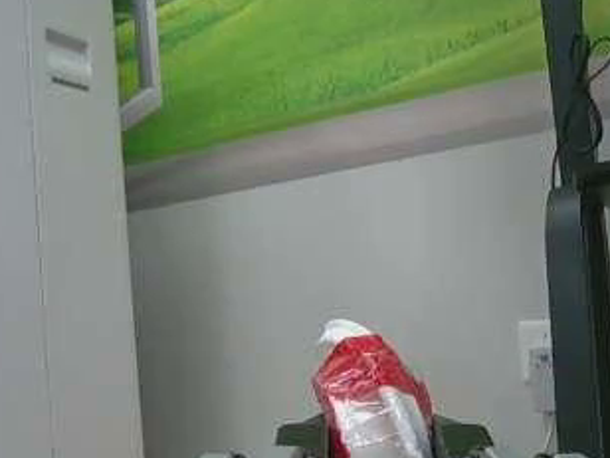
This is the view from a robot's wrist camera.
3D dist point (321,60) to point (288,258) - 1.1 feet
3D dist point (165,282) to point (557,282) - 2.7 feet
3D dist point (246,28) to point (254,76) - 0.3 feet
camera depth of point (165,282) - 4.6 feet
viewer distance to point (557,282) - 2.5 feet
